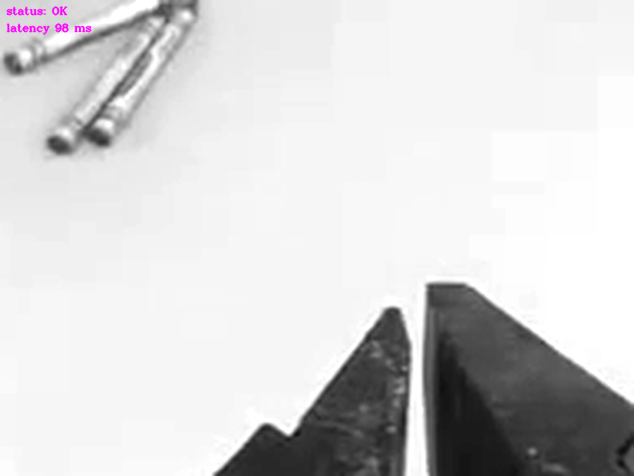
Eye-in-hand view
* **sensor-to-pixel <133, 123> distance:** 39.1 centimeters
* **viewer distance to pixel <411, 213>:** 38.5 centimeters
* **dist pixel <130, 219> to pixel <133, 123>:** 4.6 centimeters
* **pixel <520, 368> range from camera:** 8.4 centimeters
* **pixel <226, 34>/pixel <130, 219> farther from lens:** pixel <226, 34>
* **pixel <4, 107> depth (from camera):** 38.6 centimeters
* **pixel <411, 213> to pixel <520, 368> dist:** 30.2 centimeters
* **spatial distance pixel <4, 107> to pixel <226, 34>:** 9.6 centimeters
